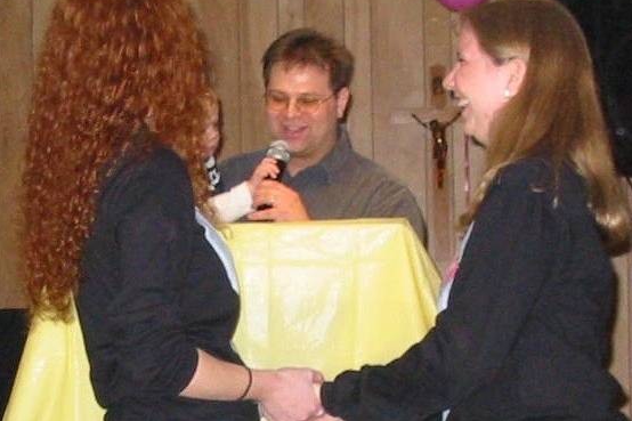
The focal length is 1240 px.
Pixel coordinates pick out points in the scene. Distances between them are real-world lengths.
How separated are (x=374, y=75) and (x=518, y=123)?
2.49 metres

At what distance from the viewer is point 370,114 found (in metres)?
4.13

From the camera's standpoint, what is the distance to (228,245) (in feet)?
6.48

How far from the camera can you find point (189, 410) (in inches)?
65.8

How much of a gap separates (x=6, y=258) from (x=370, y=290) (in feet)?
8.17

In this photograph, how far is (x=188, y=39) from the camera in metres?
1.72

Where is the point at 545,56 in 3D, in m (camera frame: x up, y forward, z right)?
(0.21, 1.70, 0.31)

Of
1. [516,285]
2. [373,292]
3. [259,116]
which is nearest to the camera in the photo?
[516,285]

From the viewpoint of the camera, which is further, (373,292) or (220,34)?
(220,34)

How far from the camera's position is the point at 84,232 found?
1658 mm

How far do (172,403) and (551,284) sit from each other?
53cm

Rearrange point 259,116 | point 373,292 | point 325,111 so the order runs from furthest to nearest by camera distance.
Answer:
1. point 259,116
2. point 325,111
3. point 373,292

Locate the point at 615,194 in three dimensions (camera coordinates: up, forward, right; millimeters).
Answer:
(22, 1676, 405)

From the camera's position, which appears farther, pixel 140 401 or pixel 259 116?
pixel 259 116

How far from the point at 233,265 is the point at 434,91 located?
2.41 metres

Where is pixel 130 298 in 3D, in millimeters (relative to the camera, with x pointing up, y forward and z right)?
(-112, 1577, -237)

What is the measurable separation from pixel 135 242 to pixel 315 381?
441 mm

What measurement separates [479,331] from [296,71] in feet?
5.51

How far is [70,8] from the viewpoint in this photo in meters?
1.71

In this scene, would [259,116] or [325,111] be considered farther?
[259,116]

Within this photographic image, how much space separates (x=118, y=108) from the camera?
1.67 m

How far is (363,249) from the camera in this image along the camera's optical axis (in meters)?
2.04

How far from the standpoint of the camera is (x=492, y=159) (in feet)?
5.50
